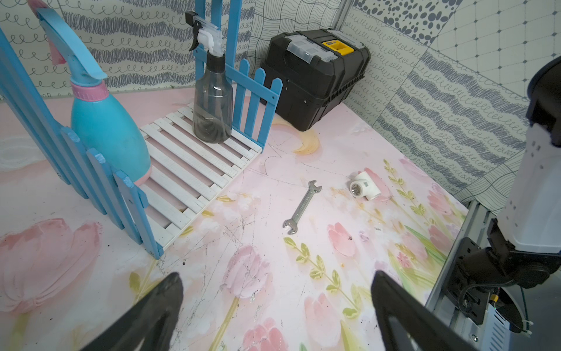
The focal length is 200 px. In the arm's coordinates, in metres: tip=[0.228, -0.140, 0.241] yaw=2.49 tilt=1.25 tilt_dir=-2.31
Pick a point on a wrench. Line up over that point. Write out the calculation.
Wrench: at (314, 189)
Spot straight below the gripper: (234, 340)
Offset right in the image ≈ 0.144 m
Offset up in the image ≈ 0.257 m
Image right, in the arm's axes = (cos(yaw), sin(yaw)) = (cos(2.49), sin(2.49)) = (-0.795, 0.606)
Image up, in the arm's axes = (-sin(yaw), cos(yaw)) = (-0.606, -0.795)
Move = offset right * image right + offset up * image up = 0.144 * (-0.795, 0.606) + 0.257 * (-0.606, -0.795) = (-0.270, -0.117) m
Goal = tip + move = (0.228, -0.140) + (-0.270, -0.117) = (-0.042, -0.257) m
Length of the move = sqrt((-0.270)^2 + (-0.117)^2) = 0.294 m
Already lined up (within 0.02 m)? 0.294 >= 0.02, so no
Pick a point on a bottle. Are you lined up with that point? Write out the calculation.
Bottle: at (213, 110)
Spot straight below the gripper: (234, 340)
Offset right in the image ≈ -0.094 m
Offset up in the image ≈ 0.308 m
Image right, in the arm's axes = (cos(yaw), sin(yaw)) = (cos(2.49), sin(2.49)) = (-0.795, 0.606)
Image up, in the arm's axes = (-sin(yaw), cos(yaw)) = (-0.606, -0.795)
Move = offset right * image right + offset up * image up = -0.094 * (-0.795, 0.606) + 0.308 * (-0.606, -0.795) = (-0.112, -0.302) m
Goal = tip + move = (0.228, -0.140) + (-0.112, -0.302) = (0.116, -0.442) m
Length of the move = sqrt((-0.112)^2 + (-0.302)^2) = 0.322 m
Lined up (within 0.02 m)? 0.322 >= 0.02, so no
